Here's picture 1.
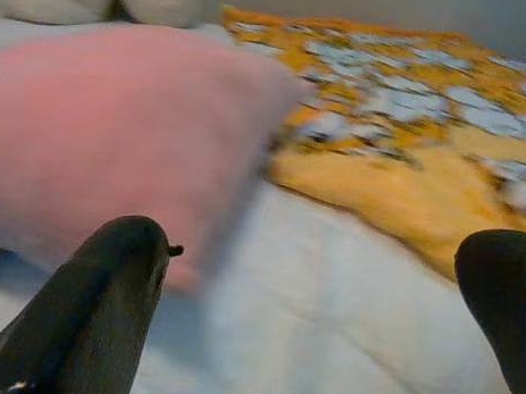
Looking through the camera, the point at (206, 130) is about 358 mm away.
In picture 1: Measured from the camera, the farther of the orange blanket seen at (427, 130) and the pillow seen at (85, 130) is the orange blanket.
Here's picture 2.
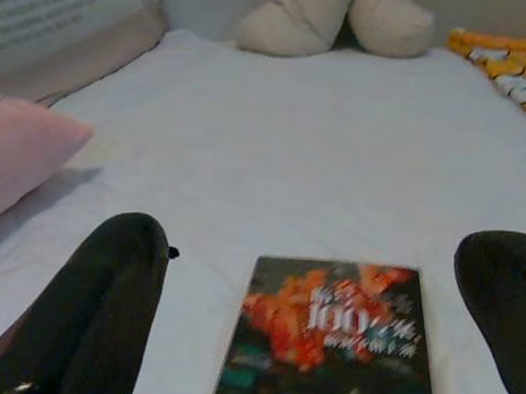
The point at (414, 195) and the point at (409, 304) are 204 mm apart.
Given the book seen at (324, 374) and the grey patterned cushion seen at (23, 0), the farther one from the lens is the grey patterned cushion.
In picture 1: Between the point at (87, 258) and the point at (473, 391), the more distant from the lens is the point at (473, 391).
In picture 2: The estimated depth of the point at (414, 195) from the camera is 533 mm.
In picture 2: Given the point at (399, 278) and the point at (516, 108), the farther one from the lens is the point at (516, 108).
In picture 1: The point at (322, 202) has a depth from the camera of 465 mm.
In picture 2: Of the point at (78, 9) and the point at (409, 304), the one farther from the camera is the point at (78, 9).
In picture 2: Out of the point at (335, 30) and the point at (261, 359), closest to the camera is the point at (261, 359).
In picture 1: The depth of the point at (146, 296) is 92 mm.
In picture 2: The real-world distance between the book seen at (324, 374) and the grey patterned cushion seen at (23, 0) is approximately 777 mm.
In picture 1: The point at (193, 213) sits 308 mm from the camera.
